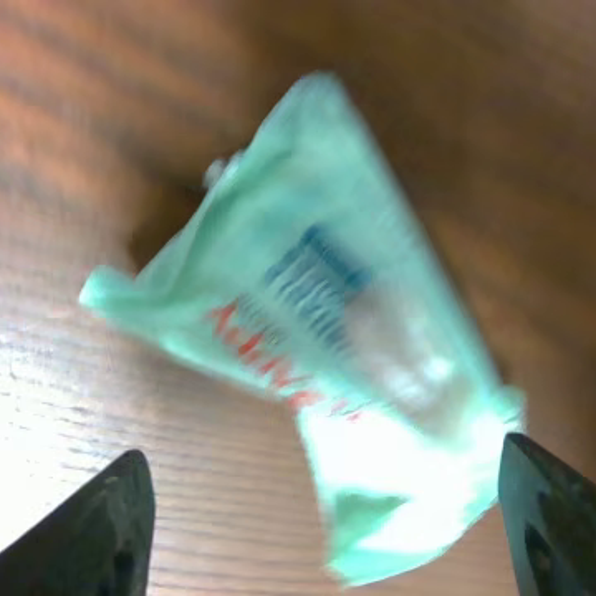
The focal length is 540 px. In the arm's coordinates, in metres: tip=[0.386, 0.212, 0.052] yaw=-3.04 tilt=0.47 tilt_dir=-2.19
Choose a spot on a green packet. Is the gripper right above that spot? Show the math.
Green packet: pixel (290, 297)
Going straight down, the gripper lands at: (245, 402)
Offset right in the picture: about 0.004 m
Offset up in the picture: about 0.033 m
Picture right, in the arm's axes = (cos(yaw), sin(yaw)) = (cos(-3.04), sin(-3.04)) = (-0.995, -0.101)
Picture up, in the arm's axes = (-sin(yaw), cos(yaw)) = (0.101, -0.995)
Move = offset right * picture right + offset up * picture up = 0.004 * (-0.995, -0.101) + 0.033 * (0.101, -0.995) = (-0.001, -0.033) m
Goal = tip + move = (0.386, 0.212) + (-0.001, -0.033) = (0.385, 0.179) m
Length of the move = sqrt((-0.001)^2 + (-0.033)^2) = 0.033 m
Lined up (within 0.02 m)? 0.033 >= 0.02, so no
